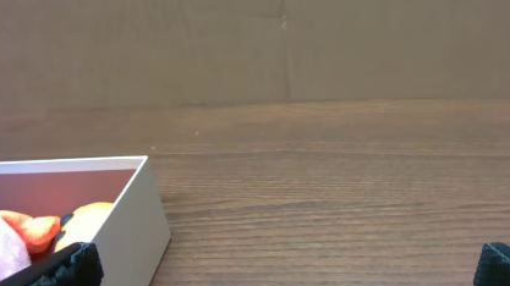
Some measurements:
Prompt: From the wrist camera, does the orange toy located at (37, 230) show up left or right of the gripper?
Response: left

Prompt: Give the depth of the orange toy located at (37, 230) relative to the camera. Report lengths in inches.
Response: 13.6

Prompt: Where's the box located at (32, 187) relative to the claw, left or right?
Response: left

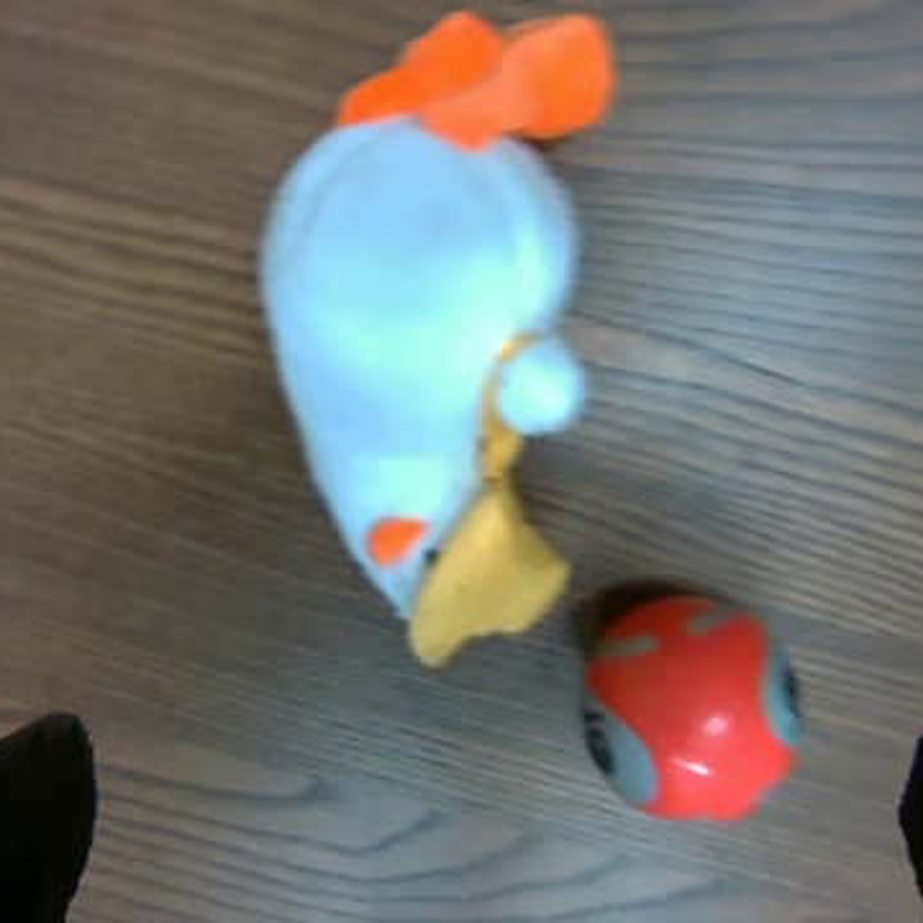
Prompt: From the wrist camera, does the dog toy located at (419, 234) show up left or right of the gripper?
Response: left

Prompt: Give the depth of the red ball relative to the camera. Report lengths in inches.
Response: 7.9

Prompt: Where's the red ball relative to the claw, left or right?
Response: right

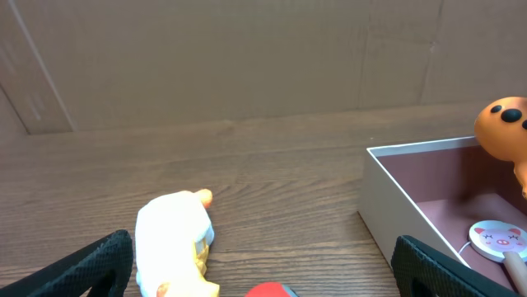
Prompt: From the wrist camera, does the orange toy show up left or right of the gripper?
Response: right

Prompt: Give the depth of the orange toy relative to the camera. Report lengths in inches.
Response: 9.6

